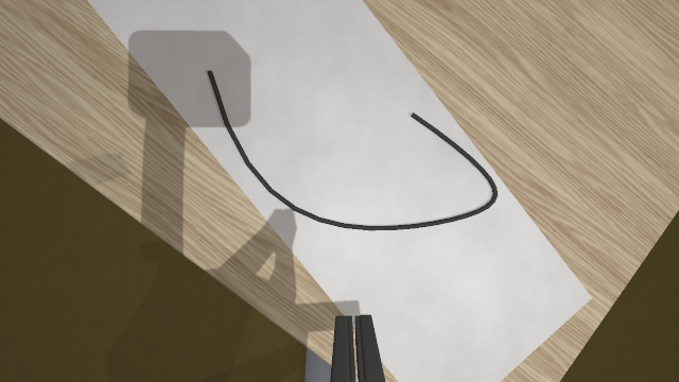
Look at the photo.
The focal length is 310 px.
1. left or right for point column 121, row 113
left
2. Current distance from fingertips to point column 594, row 186 in centimetres?
38.1 cm
3. How far does the hand need to go straight ahead to be even with point column 121, row 113 in centimetres?
24.7 cm
4. Is point column 102, row 171 within a radius of 53 cm around the gripper fingertips?
yes
